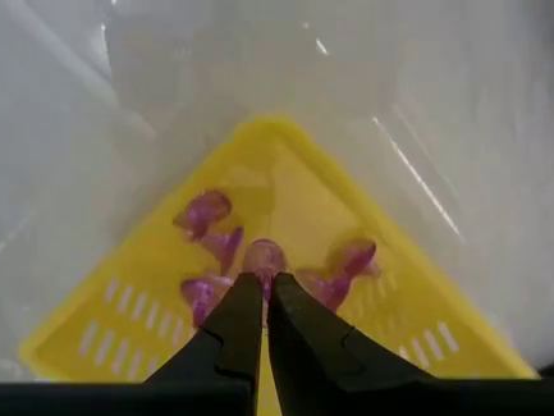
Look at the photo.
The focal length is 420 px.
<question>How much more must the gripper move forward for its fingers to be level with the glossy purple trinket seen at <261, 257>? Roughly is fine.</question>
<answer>6 cm</answer>
